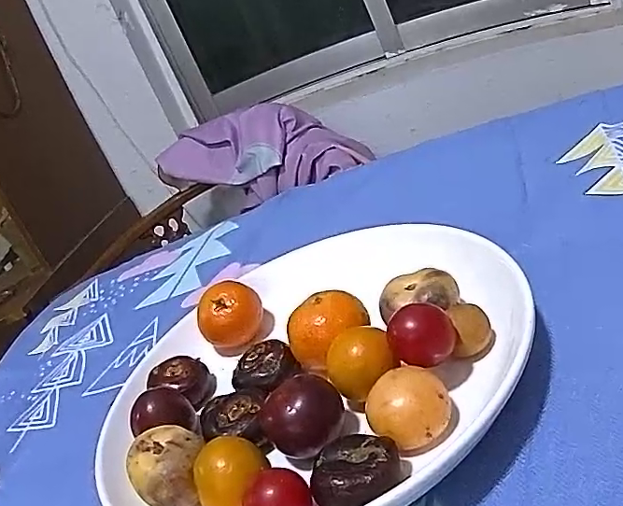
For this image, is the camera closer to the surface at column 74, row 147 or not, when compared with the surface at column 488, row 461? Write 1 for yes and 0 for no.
0

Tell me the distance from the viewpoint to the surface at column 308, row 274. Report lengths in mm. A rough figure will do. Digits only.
406

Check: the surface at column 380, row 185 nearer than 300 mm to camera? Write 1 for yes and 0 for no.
0

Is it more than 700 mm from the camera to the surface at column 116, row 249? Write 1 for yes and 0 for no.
1

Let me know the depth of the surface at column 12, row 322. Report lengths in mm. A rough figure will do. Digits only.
1123

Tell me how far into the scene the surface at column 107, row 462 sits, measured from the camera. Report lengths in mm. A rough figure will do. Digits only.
296

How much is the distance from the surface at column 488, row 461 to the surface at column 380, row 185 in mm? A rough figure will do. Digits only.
350

